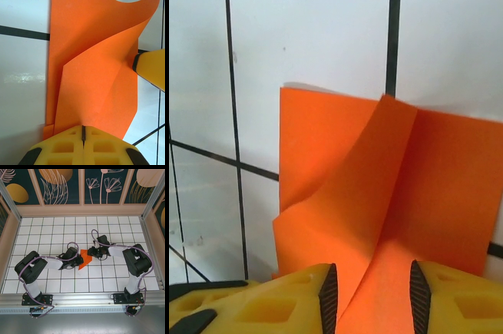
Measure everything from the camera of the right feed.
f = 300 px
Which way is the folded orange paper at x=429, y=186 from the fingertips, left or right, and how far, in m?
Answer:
right 0.017
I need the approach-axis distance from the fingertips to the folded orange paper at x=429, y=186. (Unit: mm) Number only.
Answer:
13
